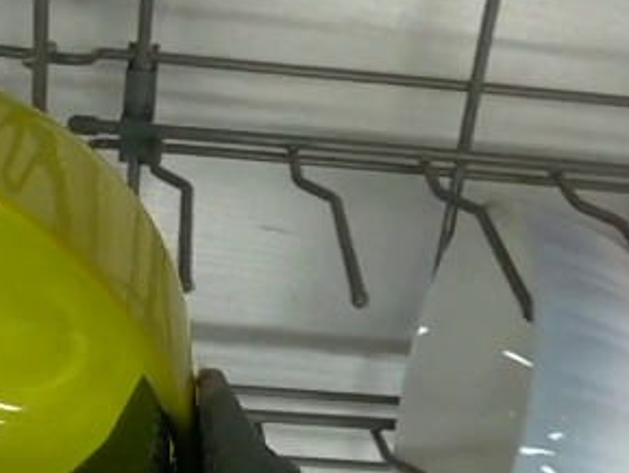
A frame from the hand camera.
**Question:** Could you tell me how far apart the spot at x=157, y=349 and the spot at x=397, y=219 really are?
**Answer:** 210 millimetres

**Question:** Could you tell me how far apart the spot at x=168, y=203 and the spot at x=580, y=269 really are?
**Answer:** 147 millimetres

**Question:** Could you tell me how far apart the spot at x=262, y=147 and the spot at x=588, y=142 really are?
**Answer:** 114 millimetres

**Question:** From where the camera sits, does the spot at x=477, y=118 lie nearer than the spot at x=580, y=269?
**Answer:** Nope

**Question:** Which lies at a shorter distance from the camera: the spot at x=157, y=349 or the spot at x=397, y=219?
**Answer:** The spot at x=157, y=349

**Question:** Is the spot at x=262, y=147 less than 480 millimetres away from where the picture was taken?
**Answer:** Yep

